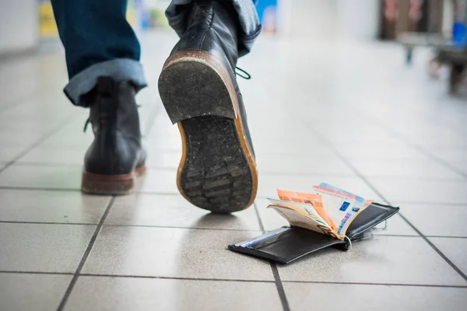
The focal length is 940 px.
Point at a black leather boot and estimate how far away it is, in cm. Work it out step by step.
Location: (113, 141)
Opposite edges: (111, 193), (114, 82)
Size in the image = √((114 - 111)² + (193 - 82)²) = 111 px
Real size ≈ 14.9 cm
Depth = focal length × real size / size in the image = 940 × 14.9 / 111 = 126.2 cm
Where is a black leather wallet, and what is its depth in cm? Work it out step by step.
Location: (312, 240)
Opposite edges: (231, 249), (398, 211)
Size in the image = √((398 - 231)² + (249 - 211)²) = 171 px
Real size ≈ 19.5 cm
Depth = focal length × real size / size in the image = 940 × 19.5 / 171 = 107.2 cm
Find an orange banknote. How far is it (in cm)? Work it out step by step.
Location: (308, 200)
Opposite edges: (277, 189), (338, 227)
Size in the image = √((338 - 277)² + (227 - 189)²) = 72 px
Real size ≈ 8.4 cm
Depth = focal length × real size / size in the image = 940 × 8.4 / 72 = 109.7 cm
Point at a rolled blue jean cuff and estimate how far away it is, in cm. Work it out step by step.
Location: (105, 70)
Opposite edges: (63, 90), (142, 67)
Size in the image = √((142 - 63)² + (90 - 67)²) = 82 px
Real size ≈ 11.0 cm
Depth = focal length × real size / size in the image = 940 × 11.0 / 82 = 126.1 cm
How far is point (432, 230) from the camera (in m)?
1.161
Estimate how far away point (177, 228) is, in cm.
112.9
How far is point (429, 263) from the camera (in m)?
1.048
